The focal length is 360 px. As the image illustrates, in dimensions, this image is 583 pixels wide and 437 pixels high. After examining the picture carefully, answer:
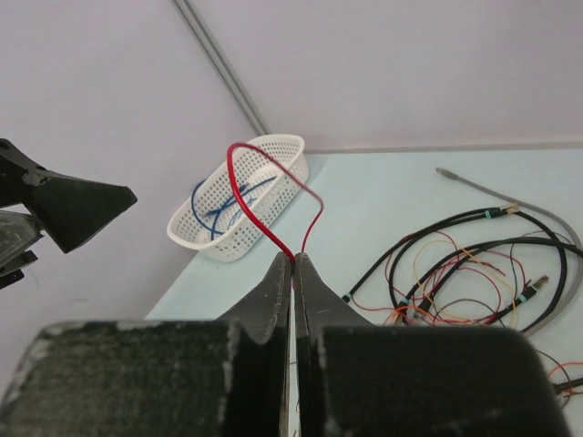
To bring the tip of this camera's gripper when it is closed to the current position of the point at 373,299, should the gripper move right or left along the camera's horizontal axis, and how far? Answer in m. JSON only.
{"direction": "right", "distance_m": 0.117}

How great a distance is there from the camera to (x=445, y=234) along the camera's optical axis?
0.553 m

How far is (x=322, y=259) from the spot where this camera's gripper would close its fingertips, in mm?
498

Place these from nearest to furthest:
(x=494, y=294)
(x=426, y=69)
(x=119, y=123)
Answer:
1. (x=494, y=294)
2. (x=426, y=69)
3. (x=119, y=123)

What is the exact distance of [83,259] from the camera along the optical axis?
71.2cm

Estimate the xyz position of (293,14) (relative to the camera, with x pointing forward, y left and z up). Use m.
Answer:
(0.671, 0.003, 0.393)

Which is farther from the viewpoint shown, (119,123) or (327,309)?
(119,123)

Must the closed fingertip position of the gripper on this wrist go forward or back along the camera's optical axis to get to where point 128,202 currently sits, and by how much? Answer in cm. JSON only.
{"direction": "forward", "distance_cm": 10.7}

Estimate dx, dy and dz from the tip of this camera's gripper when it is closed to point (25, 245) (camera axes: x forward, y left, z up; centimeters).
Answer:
(1.6, 12.6, 0.5)

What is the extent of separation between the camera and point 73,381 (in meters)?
0.031

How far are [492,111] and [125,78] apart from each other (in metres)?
0.709

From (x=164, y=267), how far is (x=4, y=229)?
714mm

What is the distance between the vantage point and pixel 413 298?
497mm

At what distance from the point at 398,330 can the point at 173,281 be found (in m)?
0.898

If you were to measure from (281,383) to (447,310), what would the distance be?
46.3cm

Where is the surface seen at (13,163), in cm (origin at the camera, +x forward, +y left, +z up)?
(25.2, 20.3, 4.1)

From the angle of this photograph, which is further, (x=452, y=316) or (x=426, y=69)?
(x=426, y=69)

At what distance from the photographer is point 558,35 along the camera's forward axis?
0.481 m

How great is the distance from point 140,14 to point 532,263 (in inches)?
33.17

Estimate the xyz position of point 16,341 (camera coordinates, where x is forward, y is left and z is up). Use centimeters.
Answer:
(64.6, 51.2, -22.2)

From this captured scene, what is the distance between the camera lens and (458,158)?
2.151 feet

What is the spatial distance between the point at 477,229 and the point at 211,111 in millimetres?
665

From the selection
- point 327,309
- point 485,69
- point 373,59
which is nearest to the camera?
point 327,309

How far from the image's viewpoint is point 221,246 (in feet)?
2.302

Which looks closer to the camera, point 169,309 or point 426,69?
point 426,69

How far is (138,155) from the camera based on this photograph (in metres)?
0.768

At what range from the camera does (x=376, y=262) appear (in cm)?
57.0
